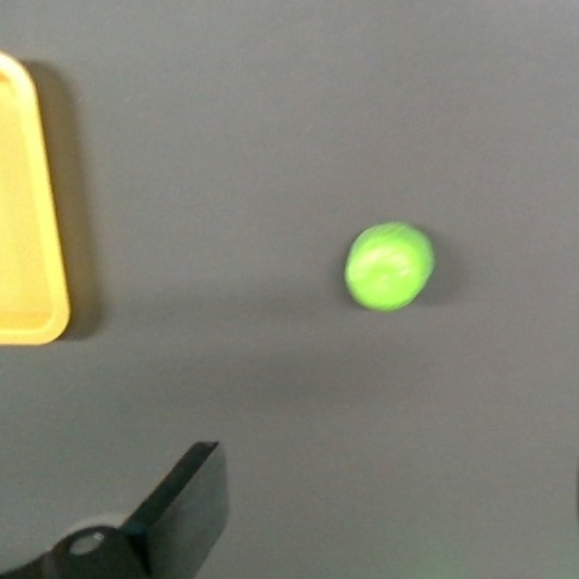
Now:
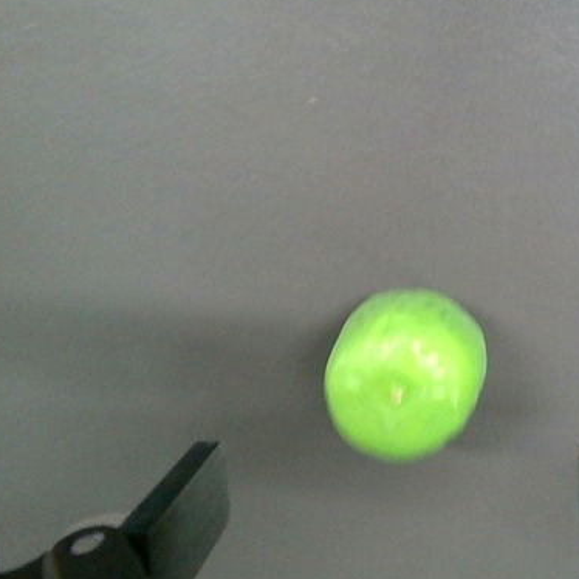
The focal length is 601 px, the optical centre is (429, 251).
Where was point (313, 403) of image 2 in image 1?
[342, 294]
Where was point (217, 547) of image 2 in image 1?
[307, 382]
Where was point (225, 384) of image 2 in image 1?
[292, 293]
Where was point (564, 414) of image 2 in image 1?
[480, 275]
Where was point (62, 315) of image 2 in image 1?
[195, 272]
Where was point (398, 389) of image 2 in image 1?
[384, 275]
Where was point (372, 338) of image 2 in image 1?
[364, 252]
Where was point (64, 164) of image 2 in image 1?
[177, 190]
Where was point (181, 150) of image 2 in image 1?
[241, 170]
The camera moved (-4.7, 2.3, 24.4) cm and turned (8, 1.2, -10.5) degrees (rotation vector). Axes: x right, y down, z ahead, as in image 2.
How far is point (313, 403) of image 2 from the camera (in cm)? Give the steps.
Match in image 1: (342, 294)
Lens distortion: small
With the camera's turn undone = (342, 294) rotated by (-8, -1.2, 10.5) degrees = (313, 361)
Parallax in y = 361 - 403 = -42 px
Pixels from centre = 361 - 251 = 110 px
Depth = (focal length * move down - pixels from centre * move ahead) / parallax = (601 * 2.3 - 110 * 24.4) / (-42) = (1382.3 - 2684) / (-42) = -1301.7 / (-42) = 31.0 cm
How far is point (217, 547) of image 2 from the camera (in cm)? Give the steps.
Match in image 1: (307, 382)
Lens distortion: small
With the camera's turn undone = (307, 382) rotated by (-8, -1.2, 10.5) degrees = (258, 446)
Parallax in y = 446 - 547 = -101 px
Pixels from centre = 446 - 251 = 195 px
Depth = (focal length * move down - pixels from centre * move ahead) / parallax = (601 * 2.3 - 195 * 24.4) / (-101) = (1382.3 - 4758) / (-101) = -3375.7 / (-101) = 33.4 cm
